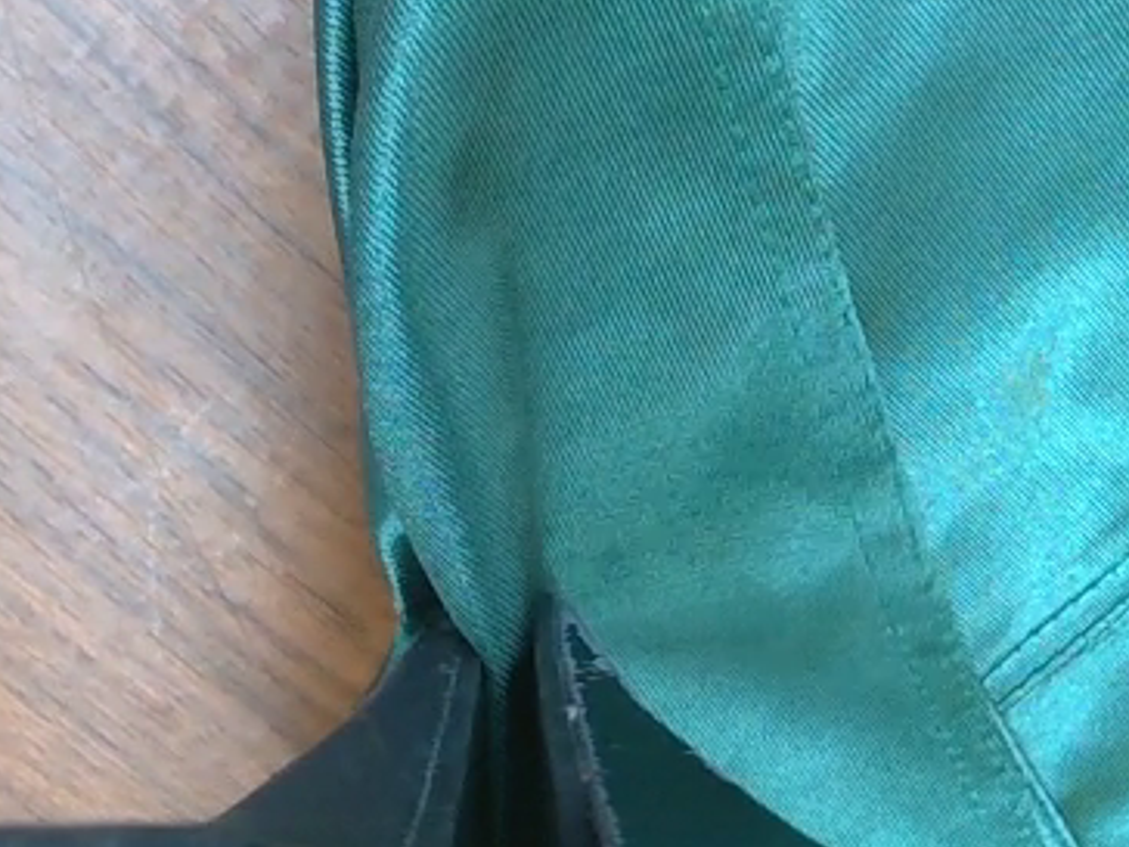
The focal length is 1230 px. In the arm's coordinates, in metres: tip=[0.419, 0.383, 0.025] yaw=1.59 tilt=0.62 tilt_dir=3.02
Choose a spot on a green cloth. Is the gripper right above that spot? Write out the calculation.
Green cloth: pixel (910, 150)
Spot straight below the gripper: (506, 628)
Gap right in the picture ≈ 0.046 m
Gap up in the picture ≈ 0.057 m
Picture right, in the arm's axes = (cos(yaw), sin(yaw)) = (cos(1.59), sin(1.59)) = (-0.019, 1.000)
Picture up, in the arm's axes = (-sin(yaw), cos(yaw)) = (-1.000, -0.019)
Move = gap right * picture right + gap up * picture up = 0.046 * (-0.019, 1.000) + 0.057 * (-1.000, -0.019) = (-0.058, 0.045) m
Target = tip + move = (0.419, 0.383) + (-0.058, 0.045) = (0.361, 0.428) m
Distance to move = sqrt((-0.058)^2 + 0.045^2) = 0.073 m
Lined up (within 0.02 m)? 0.073 >= 0.02, so no
